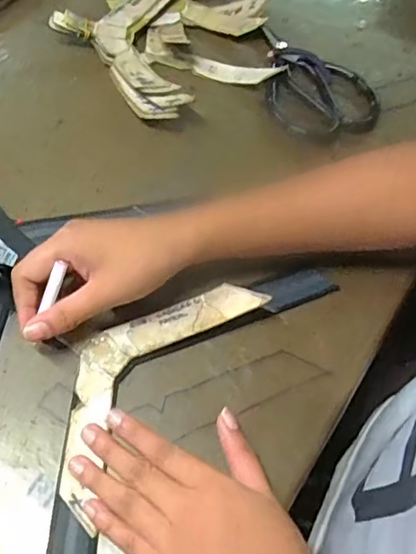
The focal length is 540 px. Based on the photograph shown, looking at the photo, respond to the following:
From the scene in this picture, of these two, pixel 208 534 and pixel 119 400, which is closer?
pixel 208 534

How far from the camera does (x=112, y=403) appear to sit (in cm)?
35.2

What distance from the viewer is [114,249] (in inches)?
13.70

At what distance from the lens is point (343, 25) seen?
58.8 cm

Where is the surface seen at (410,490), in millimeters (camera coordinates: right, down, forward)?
(102, 110, 289)

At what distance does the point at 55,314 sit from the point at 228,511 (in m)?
0.158

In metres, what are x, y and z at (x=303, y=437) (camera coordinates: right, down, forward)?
(0.060, 0.105, 0.361)

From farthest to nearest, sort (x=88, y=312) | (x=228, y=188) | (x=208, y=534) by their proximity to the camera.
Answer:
1. (x=228, y=188)
2. (x=88, y=312)
3. (x=208, y=534)

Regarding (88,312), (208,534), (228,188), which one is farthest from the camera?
(228,188)

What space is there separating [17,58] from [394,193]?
378mm

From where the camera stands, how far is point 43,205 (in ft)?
1.434

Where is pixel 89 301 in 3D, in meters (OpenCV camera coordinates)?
(-0.079, 0.016, 0.345)

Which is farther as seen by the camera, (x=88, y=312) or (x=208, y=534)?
(x=88, y=312)

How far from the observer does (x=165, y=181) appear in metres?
0.471

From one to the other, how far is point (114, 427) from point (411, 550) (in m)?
0.173

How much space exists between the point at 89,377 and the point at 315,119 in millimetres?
315

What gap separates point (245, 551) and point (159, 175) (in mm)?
304

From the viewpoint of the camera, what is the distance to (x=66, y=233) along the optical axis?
345 mm

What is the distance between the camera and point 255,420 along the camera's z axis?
364mm

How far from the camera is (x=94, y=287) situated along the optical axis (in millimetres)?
345

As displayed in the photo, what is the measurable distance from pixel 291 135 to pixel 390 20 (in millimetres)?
241

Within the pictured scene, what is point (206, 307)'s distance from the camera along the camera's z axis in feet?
1.261
